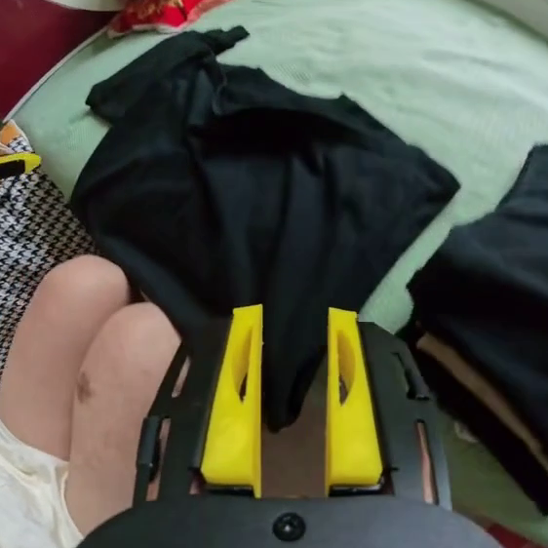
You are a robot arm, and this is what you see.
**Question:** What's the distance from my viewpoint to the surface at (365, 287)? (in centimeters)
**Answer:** 24.5

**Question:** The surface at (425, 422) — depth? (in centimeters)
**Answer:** 6.1

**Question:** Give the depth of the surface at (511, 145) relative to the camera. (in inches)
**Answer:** 11.2

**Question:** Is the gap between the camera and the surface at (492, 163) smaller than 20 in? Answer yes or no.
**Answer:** Yes

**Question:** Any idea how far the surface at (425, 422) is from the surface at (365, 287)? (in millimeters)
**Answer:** 191

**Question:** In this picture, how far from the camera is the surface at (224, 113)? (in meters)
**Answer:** 0.343

